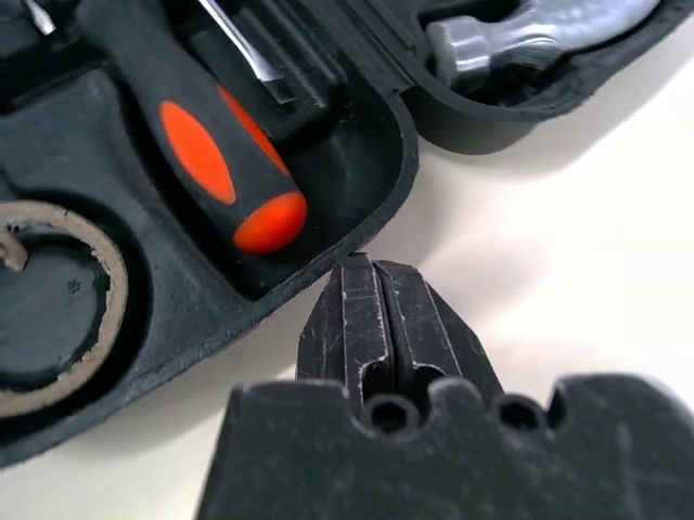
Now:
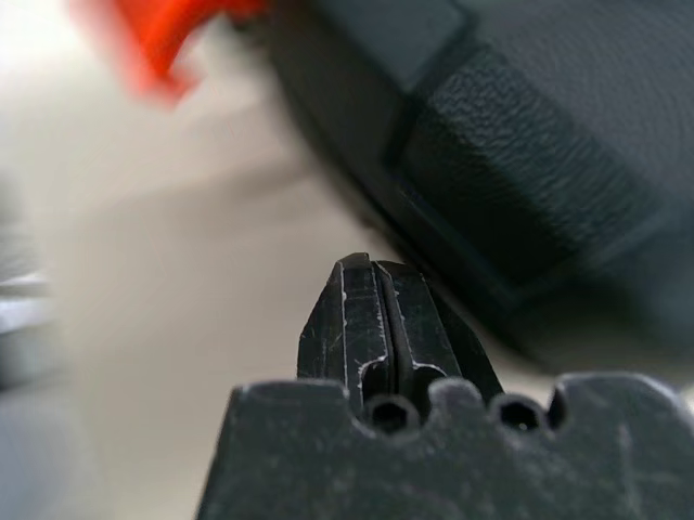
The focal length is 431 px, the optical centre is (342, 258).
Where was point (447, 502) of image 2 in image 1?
on the gripper
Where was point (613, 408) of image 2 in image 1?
on the gripper
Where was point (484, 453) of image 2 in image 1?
on the gripper
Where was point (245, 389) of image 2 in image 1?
on the gripper
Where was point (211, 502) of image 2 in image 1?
on the gripper
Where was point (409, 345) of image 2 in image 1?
on the gripper
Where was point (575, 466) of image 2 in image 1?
on the gripper
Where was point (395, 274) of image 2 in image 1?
on the gripper
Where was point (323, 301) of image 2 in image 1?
on the gripper
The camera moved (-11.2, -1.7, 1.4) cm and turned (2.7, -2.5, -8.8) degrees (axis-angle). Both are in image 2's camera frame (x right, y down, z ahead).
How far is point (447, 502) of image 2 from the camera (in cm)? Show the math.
Match in image 1: it moves with the camera, so can't triangulate
Depth by eye ≈ 4.1 cm
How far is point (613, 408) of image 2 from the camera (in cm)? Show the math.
Match in image 1: it moves with the camera, so can't triangulate
Depth by eye ≈ 4.9 cm
